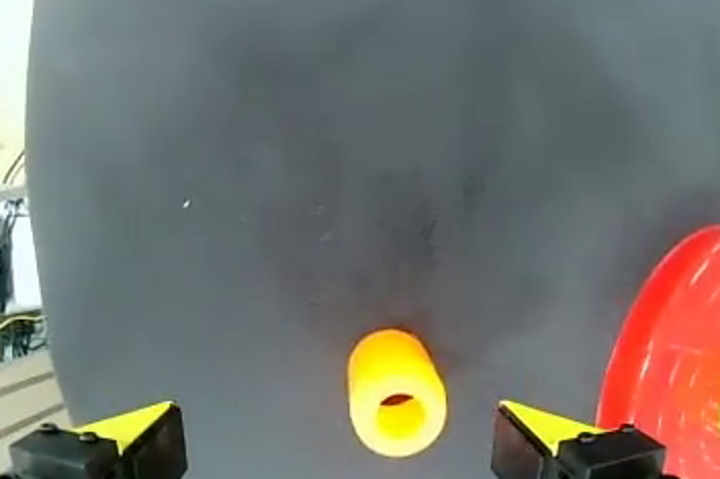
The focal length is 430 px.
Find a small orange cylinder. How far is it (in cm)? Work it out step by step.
Position in the image: (399, 389)
Edge pixels: (348, 394), (444, 394)
Span in the image = 444 - 348 = 96 px
Physical span ≈ 2.6 cm
Distance from the camera = focal length · physical span / span in the image = 430 · 2.6 / 96 = 11.6 cm
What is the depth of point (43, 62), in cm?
17.3
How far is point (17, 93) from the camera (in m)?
0.938
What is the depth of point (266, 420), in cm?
16.7
